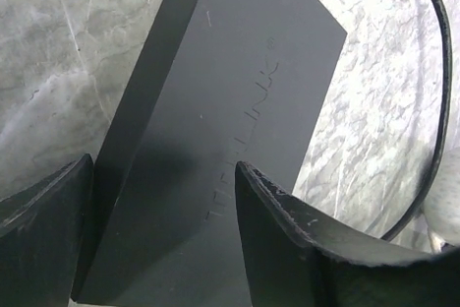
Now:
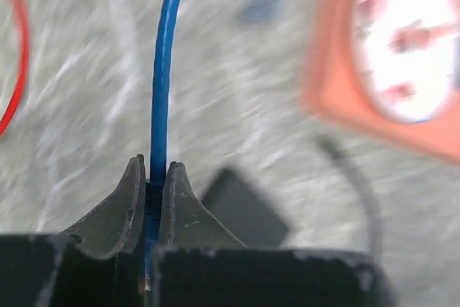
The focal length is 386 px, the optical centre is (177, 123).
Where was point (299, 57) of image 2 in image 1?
out of view
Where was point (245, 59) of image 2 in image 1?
out of view
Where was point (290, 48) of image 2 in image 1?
out of view
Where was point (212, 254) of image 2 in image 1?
on the gripper
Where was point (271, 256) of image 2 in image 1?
on the gripper
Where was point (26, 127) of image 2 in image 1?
out of view
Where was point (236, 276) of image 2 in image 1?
on the gripper
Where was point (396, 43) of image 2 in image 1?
out of view
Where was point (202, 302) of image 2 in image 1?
on the gripper
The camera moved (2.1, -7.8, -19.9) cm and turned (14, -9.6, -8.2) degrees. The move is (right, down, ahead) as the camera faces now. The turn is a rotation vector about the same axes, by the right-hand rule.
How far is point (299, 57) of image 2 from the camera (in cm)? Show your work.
Match in image 1: out of view, so can't triangulate
Estimated depth ≈ 43.4 cm
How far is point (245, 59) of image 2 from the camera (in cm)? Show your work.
Match in image 1: out of view, so can't triangulate
Estimated depth ≈ 40.0 cm
